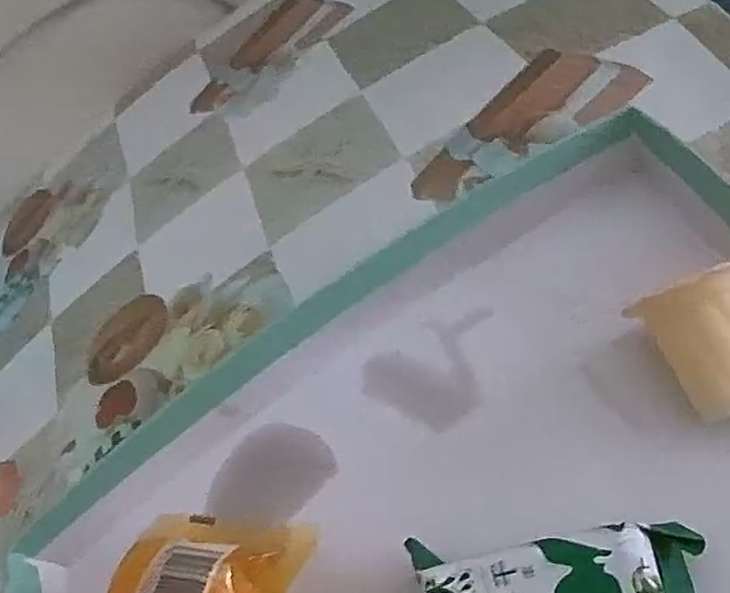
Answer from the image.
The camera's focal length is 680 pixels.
* **spatial distance point [262, 13] to point [195, 549] (cm):** 31
* **point [496, 78] → point [467, 275] length (cm):** 10
* **farther one between point [496, 78] and point [467, 275]:** point [496, 78]
* **depth of point [558, 347] (cm):** 20
* **more distant: point [195, 549] or point [262, 13]:** point [262, 13]
